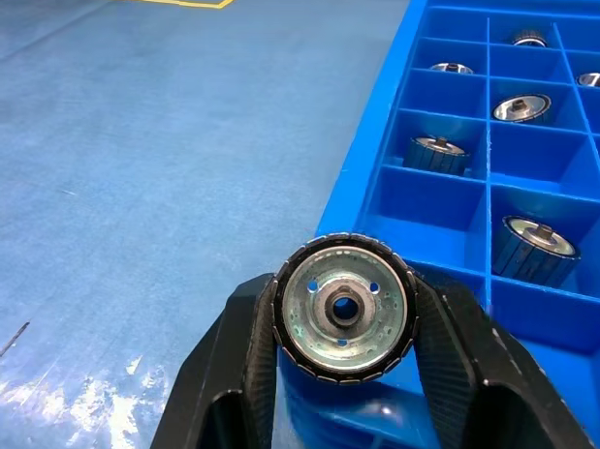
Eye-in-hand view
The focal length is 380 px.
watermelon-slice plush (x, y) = no watermelon-slice plush in view
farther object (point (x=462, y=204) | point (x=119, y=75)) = point (x=119, y=75)
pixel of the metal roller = (x=345, y=306)
